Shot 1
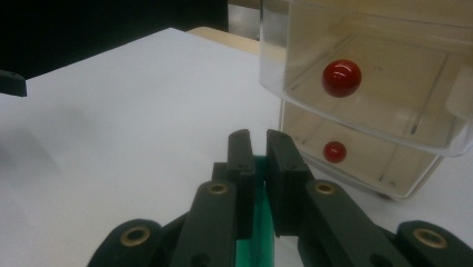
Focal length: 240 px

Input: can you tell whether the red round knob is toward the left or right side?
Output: Right.
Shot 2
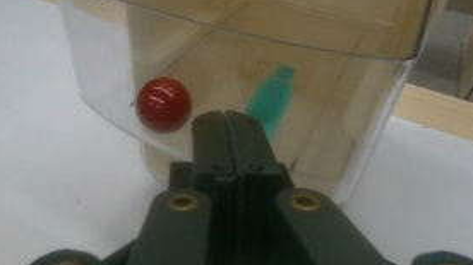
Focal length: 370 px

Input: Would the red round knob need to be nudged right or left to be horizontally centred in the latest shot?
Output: Right.
